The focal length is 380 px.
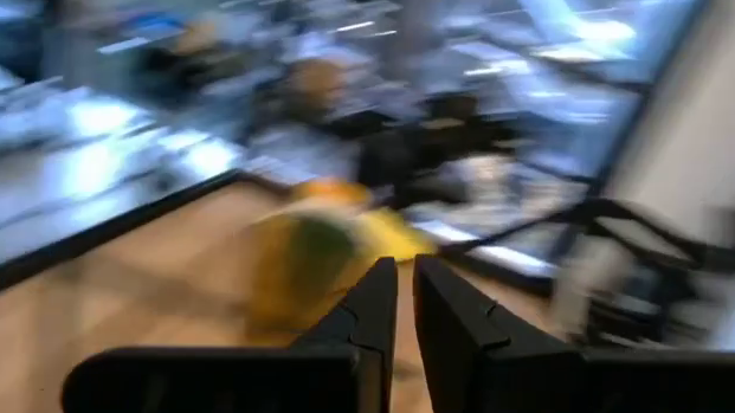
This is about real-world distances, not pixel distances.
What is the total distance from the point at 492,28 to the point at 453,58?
0.171m

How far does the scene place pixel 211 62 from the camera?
1.886 meters

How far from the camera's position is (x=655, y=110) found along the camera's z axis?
29.56 inches

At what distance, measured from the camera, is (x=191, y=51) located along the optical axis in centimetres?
193.2

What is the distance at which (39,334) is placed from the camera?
1.217 feet

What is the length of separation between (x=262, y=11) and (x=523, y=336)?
77.93 inches

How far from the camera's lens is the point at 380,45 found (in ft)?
5.116

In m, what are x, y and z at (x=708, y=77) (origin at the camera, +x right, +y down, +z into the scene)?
(0.637, -0.241, 0.708)

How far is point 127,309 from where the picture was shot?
0.438 m

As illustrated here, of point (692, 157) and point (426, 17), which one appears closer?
point (692, 157)

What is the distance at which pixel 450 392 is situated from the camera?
74 mm

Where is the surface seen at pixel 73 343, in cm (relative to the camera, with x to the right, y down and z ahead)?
(-28.9, 13.5, 37.3)

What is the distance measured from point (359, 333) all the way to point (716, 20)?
96.5cm

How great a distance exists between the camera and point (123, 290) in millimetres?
465

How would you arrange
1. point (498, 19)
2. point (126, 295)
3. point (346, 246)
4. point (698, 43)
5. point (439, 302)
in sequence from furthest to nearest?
1. point (498, 19)
2. point (698, 43)
3. point (126, 295)
4. point (346, 246)
5. point (439, 302)

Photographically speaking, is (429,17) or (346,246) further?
(429,17)

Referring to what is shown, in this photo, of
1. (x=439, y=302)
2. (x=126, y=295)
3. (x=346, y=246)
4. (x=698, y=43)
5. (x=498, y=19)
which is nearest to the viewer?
(x=439, y=302)

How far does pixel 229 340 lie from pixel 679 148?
869mm

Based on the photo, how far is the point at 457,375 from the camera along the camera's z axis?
69 millimetres

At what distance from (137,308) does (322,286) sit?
236mm

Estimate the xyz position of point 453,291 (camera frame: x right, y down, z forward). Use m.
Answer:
(0.018, 0.018, 0.079)

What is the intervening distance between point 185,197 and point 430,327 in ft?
2.523
